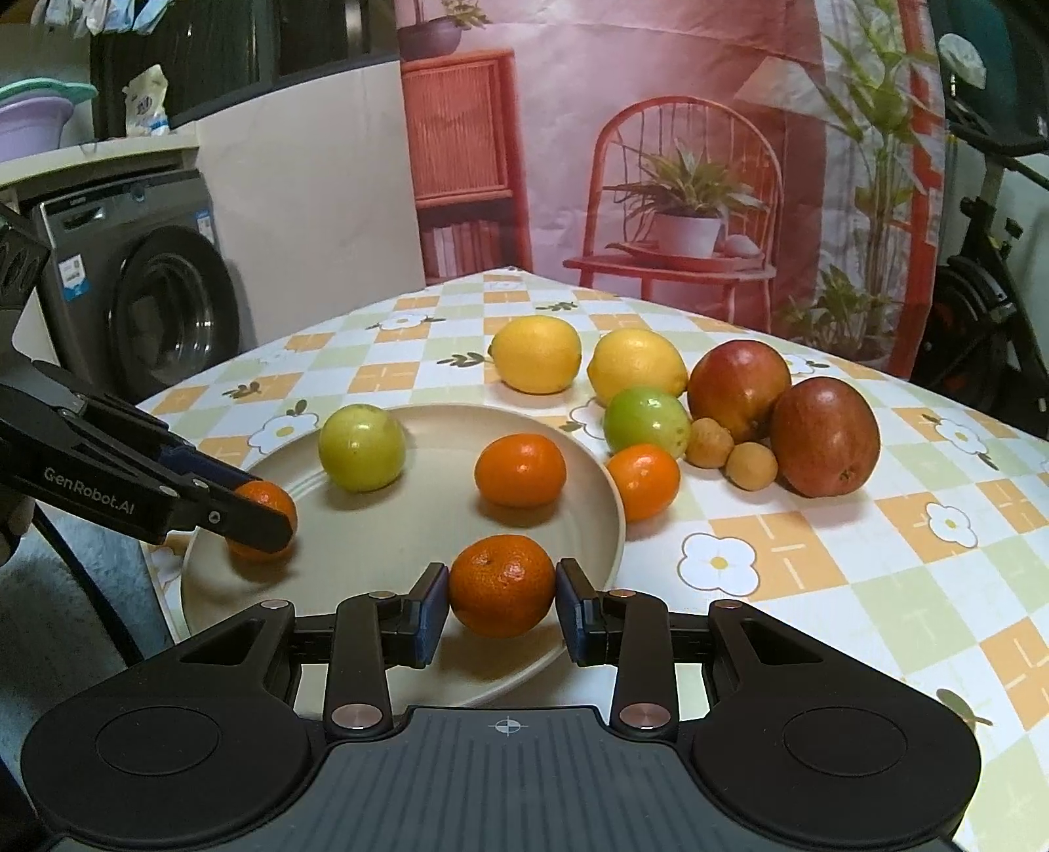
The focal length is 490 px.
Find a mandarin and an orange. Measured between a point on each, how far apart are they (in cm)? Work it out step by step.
Mandarin: pixel (646, 474), depth ≈ 21.5 cm
Orange: pixel (500, 580), depth ≈ 13.3 cm
Offset in the image plane ≈ 7.1 cm
Depth offset = 21.5 - 13.3 = 8.2 cm
Straight-line distance = sqrt(offset in the image plane^2 + depth offset^2) = sqrt(7.1^2 + 8.2^2) = 10.8 cm
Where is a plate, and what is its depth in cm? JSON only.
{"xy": [355, 542], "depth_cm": 22.4}
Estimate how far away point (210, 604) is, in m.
0.176
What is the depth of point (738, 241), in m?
0.838
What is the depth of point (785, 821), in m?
0.034
